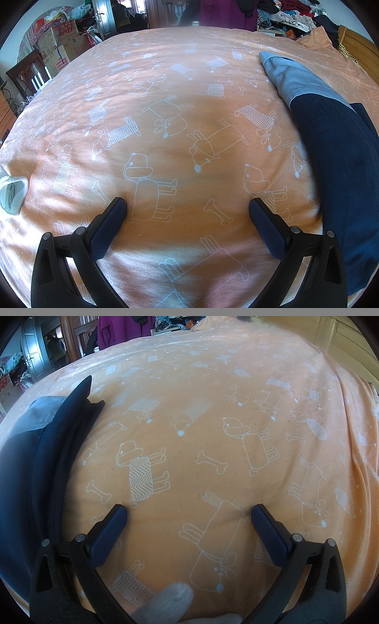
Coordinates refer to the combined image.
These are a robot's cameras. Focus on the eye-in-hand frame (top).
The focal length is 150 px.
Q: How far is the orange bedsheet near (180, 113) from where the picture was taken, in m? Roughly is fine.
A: About 0.14 metres.
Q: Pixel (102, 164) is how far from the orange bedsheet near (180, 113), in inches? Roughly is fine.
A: roughly 3 inches
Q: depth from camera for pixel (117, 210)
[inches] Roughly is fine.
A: It's roughly 3 inches from the lens.
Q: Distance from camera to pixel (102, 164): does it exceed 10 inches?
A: no
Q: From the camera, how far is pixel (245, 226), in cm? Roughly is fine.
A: That's 8 centimetres.
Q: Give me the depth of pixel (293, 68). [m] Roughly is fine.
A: 0.15 metres.
